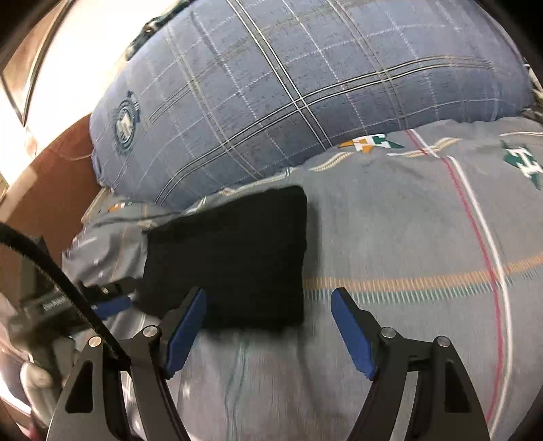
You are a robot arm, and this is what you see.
closer: the spot at 338,337 or the blue plaid pillow seen at 271,101: the spot at 338,337
front-most of the spot at 394,273, the spot at 181,174: the spot at 394,273
depth at the bed seen at 407,237: 15.6 cm
the spot at 390,272 depth value: 14.9 cm
the spot at 171,211 distance from lens: 52.1 cm
